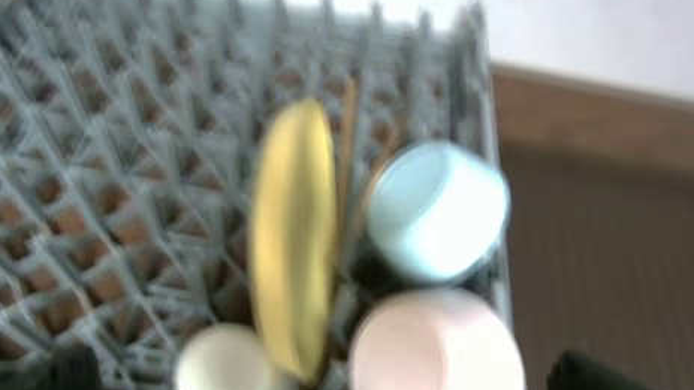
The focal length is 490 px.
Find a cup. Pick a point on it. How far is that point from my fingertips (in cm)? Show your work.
Where the fingertips would meet: pixel (322, 372), depth: about 9.5 cm
Cup: pixel (437, 212), depth: about 34.9 cm
Forward = object depth - fingertip depth = 34.9 - 9.5 = 25.4 cm
Right of the fingertips: about 8.0 cm
Down from the fingertips: about -2.5 cm
Straight-line distance = sqrt(forward^2 + right^2 + down^2) = sqrt(25.4^2 + 8.0^2 + (-2.5)^2) = 26.7 cm
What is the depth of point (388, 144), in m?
0.50
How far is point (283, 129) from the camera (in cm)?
27.2
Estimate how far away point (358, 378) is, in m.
0.33
